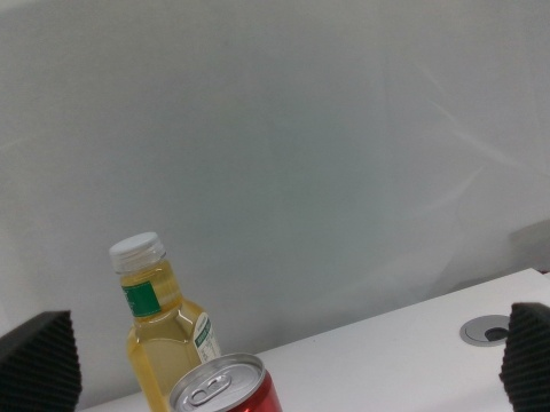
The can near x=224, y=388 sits 166 mm from the gripper's fingertips.
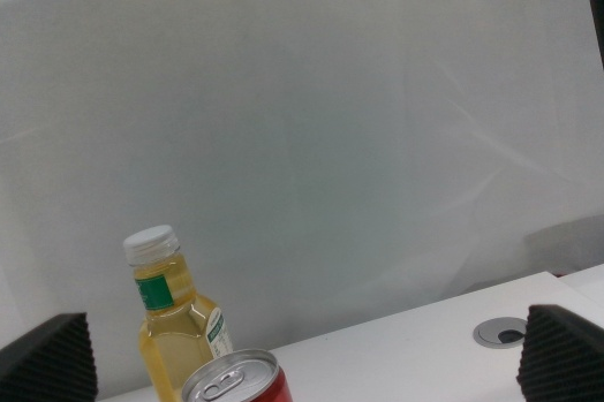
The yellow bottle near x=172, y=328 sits 306 mm from the gripper's fingertips.
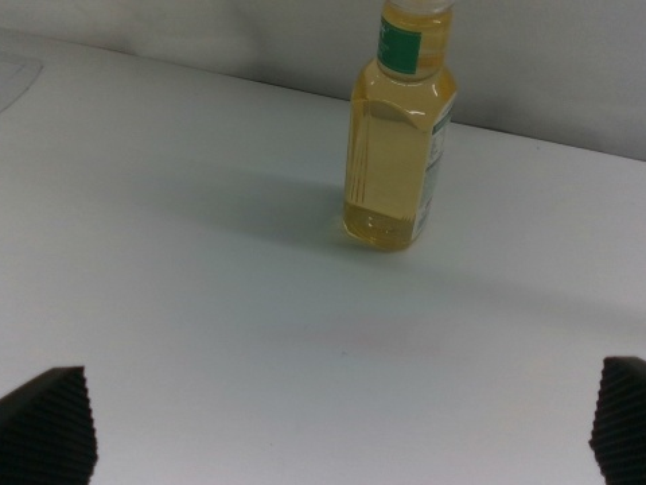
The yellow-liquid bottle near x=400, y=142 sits 288 mm from the gripper's fingertips.
